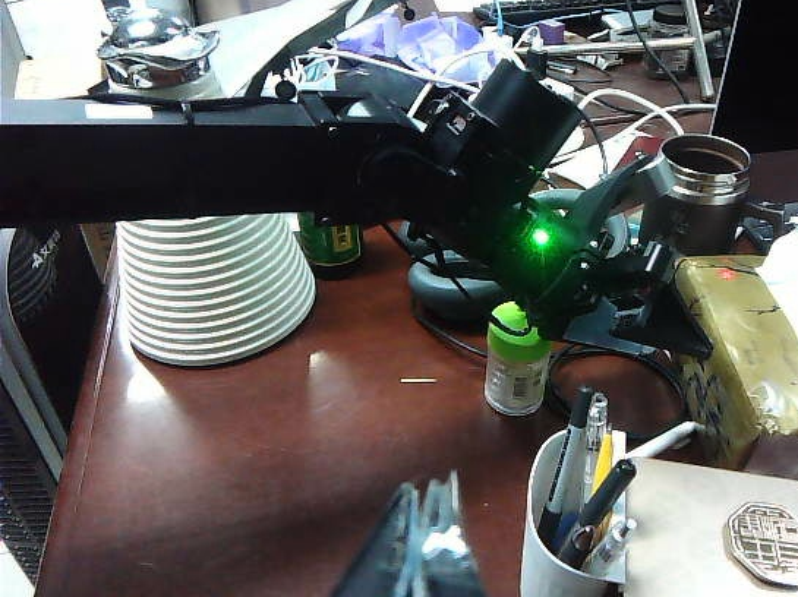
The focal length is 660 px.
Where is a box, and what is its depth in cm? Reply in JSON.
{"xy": [763, 407], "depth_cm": 42.8}
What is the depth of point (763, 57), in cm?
56.9
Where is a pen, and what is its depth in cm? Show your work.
Pixel: (596, 508)
Endpoints: (566, 562), (627, 460)
Size in pixels = sqrt((627 - 566)^2 + (562 - 460)^2) = 119 px
Physical size ≈ 5.9 cm
Distance = focal length * physical size / size in pixels = 660 * 5.9 / 119 = 32.7 cm
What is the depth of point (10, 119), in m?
0.28
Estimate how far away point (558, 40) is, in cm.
115.9
